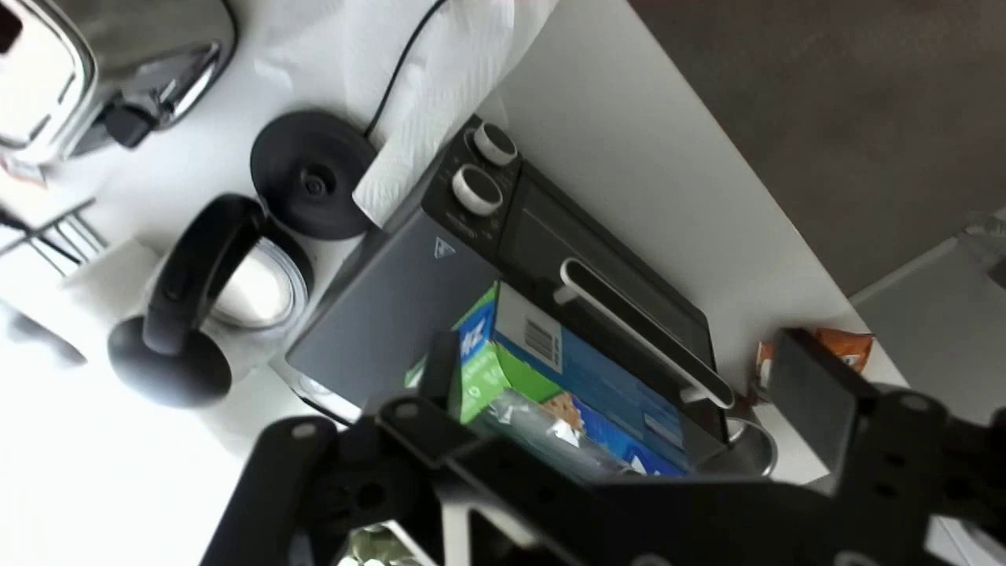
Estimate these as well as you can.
[request] With a dark bar growing down from the image's top, would the toaster stay uncovered longer than the black handle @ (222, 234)?
[reply] No.
[request] Would the black handle be in the half of this photo touching the neighbouring image if the neighbour went on the left?
[reply] Yes.
[request] If x-coordinates increased from the right edge toward the left edge, would the paper towel roll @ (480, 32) have a higher x-coordinate than the toaster?
[reply] No.
[request] To guide a person at the camera from the paper towel roll to the toaster, do I say go right or left?
[reply] Left.
